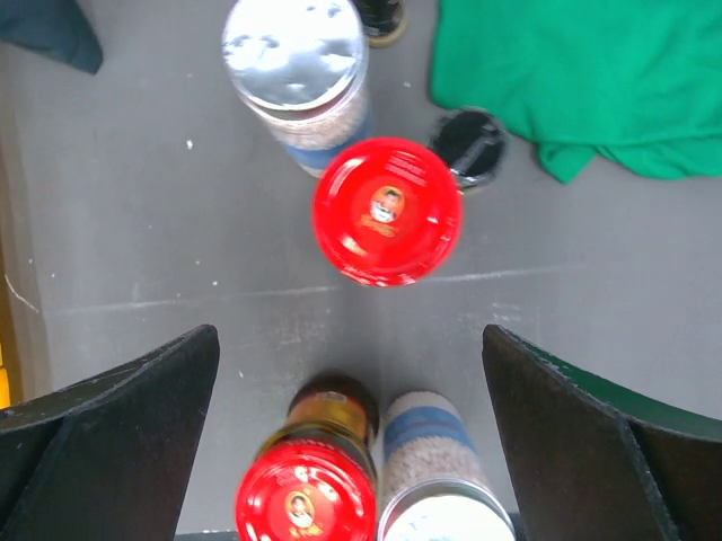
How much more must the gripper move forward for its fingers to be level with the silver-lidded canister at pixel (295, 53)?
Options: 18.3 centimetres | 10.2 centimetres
10.2 centimetres
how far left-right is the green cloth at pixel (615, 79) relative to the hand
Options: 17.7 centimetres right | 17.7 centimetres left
17.7 centimetres right
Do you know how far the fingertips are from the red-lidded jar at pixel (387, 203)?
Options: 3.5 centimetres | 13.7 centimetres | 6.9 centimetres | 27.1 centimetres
6.9 centimetres
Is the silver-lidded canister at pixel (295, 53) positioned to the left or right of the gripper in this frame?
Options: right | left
left
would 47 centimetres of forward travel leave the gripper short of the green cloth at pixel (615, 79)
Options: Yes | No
No
